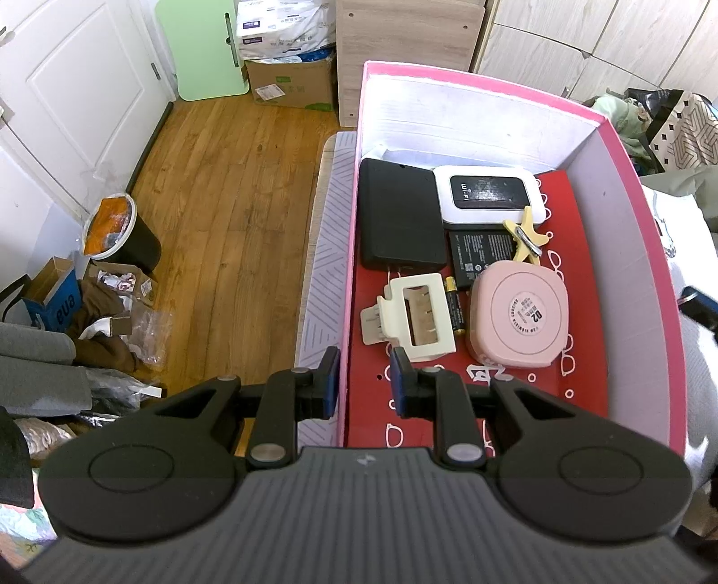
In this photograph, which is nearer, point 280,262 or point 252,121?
point 280,262

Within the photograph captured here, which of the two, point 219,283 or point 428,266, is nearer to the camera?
point 428,266

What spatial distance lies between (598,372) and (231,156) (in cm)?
130.2

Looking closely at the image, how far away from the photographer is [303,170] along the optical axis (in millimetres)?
1138

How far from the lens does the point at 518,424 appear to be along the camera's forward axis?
0.216 feet

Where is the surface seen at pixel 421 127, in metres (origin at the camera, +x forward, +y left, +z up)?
(0.245, -0.045, 0.117)

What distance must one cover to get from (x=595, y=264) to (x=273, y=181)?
1.07m

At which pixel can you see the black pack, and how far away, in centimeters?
[400,216], 23.6 centimeters

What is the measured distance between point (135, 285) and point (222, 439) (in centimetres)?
103.7

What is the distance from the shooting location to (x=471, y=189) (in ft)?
0.85

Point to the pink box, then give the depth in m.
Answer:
(645,217), 0.173 m

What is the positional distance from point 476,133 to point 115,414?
3.516 ft

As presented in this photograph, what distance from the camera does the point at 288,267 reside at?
1.00 meters

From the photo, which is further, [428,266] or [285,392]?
[428,266]

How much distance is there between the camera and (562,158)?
255mm

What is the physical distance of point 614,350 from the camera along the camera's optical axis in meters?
0.20

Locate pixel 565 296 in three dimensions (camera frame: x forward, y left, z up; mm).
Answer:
(212, -146, -15)

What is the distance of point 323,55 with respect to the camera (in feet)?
3.41

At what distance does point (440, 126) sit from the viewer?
242 millimetres
